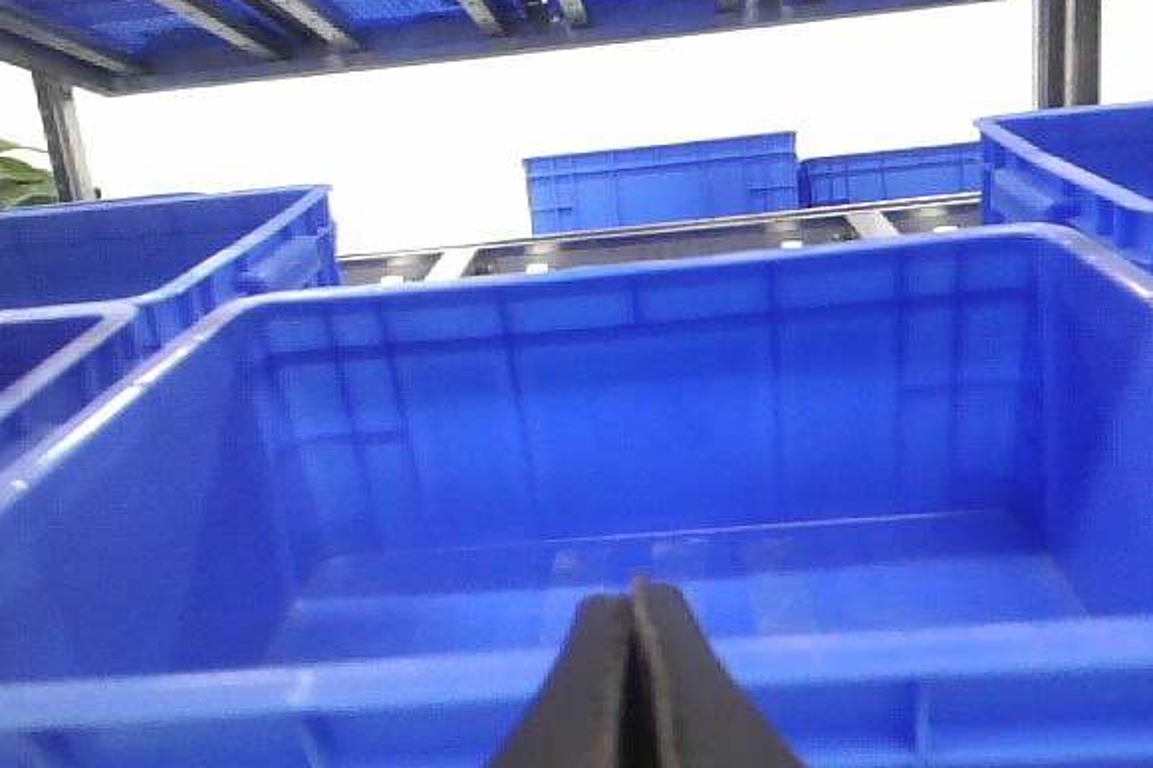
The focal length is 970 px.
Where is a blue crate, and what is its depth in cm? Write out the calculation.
Position in the image: (731, 175)
Endpoints: (529, 196), (796, 170)
Size in the image = sqrt((796 - 529)^2 + (196 - 170)^2) = 268 px
Physical size: about 41.4 cm
Distance = focal length * physical size / size in the image = 970 * 41.4 / 268 = 149.8 cm
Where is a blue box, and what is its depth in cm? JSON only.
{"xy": [175, 255], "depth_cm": 83.7}
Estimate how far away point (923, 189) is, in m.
1.820
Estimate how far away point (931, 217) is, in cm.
113.9
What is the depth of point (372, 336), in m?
0.517
